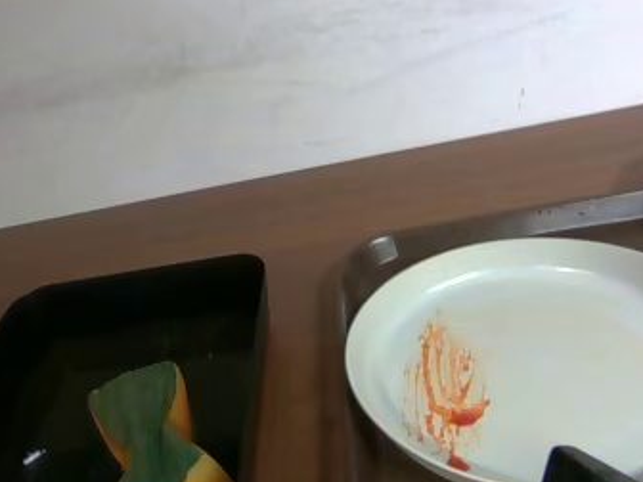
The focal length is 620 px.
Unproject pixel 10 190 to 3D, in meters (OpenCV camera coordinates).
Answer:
(-0.340, -0.056, 0.643)

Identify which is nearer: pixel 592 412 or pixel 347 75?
pixel 592 412

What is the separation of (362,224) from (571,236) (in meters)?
0.150

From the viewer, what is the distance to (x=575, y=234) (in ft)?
1.448

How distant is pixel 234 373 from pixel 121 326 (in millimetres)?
113

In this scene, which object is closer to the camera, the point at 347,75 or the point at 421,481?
the point at 421,481

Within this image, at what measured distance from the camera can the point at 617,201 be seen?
0.444 meters

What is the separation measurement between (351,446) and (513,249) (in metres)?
0.171

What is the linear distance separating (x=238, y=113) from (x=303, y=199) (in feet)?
0.374

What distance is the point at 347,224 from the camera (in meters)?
0.511

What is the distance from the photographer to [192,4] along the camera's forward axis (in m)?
0.556

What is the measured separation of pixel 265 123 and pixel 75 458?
1.235 ft

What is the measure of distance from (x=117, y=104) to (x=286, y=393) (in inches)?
14.91

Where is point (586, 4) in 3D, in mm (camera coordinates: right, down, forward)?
(221, -199, 564)

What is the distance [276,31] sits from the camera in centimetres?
56.9

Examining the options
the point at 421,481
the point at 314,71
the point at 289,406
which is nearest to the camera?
the point at 421,481

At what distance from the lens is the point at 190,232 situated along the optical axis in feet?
1.817

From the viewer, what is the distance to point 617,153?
52.8 cm

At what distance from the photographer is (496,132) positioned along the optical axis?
0.611 m

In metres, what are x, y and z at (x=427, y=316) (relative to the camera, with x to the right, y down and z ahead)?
(0.062, 0.045, 0.381)

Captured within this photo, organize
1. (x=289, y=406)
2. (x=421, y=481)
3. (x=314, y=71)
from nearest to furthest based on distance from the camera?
(x=421, y=481)
(x=289, y=406)
(x=314, y=71)

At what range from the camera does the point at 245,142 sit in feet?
2.033
